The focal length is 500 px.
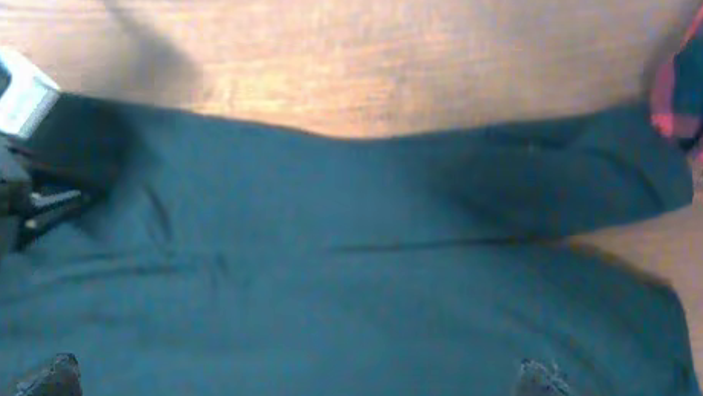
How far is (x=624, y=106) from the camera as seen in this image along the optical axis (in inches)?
14.37

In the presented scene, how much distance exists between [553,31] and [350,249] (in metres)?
0.23

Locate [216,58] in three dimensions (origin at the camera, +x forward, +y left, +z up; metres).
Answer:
(0.428, 0.119, 0.122)

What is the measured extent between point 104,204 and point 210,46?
0.17 meters

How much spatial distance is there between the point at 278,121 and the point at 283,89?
0.03 meters

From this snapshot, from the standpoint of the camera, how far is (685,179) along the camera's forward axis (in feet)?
1.10

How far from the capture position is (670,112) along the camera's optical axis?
1.091 ft

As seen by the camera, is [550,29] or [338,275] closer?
[338,275]

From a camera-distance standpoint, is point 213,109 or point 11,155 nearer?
point 11,155

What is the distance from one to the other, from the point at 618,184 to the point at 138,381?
353 millimetres

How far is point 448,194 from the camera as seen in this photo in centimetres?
35.7

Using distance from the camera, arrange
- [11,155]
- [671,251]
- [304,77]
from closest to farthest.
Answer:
[11,155] → [671,251] → [304,77]

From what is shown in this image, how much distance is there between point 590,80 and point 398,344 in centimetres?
23.3

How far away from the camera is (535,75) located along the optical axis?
383mm

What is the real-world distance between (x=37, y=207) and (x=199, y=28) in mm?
217

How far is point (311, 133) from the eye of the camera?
38.7 cm

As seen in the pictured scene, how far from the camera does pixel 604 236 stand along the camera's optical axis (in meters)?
0.34

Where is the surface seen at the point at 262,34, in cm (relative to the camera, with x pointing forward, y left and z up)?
(43.0, 7.9, 14.2)

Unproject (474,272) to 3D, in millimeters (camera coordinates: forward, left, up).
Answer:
(336, -80, -50)

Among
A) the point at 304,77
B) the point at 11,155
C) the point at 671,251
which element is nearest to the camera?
the point at 11,155

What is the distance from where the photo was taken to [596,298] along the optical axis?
0.32m

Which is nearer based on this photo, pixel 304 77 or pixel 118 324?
pixel 118 324

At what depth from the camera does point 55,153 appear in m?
0.41
